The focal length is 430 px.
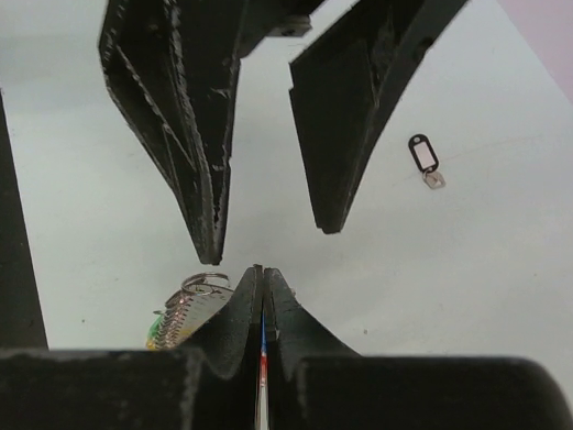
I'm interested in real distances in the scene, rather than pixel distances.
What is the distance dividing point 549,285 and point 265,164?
1.075ft

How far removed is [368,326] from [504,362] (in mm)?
365

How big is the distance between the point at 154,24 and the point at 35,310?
273 millimetres

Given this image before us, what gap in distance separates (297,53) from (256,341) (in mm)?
474

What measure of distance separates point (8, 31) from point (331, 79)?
404 millimetres

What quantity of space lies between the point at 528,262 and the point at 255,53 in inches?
14.87

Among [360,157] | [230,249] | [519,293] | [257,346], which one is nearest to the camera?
[257,346]

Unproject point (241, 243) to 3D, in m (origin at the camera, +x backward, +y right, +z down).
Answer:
(-0.385, -0.041, 0.026)

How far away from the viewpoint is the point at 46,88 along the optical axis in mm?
396

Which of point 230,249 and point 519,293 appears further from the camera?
point 519,293

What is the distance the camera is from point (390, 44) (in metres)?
0.14

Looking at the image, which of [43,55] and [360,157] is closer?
[360,157]

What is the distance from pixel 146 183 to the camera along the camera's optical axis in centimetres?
38.4

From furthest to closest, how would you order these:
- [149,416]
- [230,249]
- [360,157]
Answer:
1. [230,249]
2. [360,157]
3. [149,416]

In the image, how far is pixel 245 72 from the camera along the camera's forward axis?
1.555ft

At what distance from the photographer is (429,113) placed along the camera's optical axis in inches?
20.83

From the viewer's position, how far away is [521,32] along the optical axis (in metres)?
0.66

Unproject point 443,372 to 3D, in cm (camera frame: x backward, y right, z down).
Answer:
(-3.4, 1.2, 1.2)

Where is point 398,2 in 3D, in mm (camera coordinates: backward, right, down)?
(-133, 34, -64)

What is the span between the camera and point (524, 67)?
2.037 feet

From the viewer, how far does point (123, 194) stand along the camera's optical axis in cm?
37.2

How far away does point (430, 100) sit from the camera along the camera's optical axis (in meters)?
0.54

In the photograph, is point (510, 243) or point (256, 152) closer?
point (256, 152)
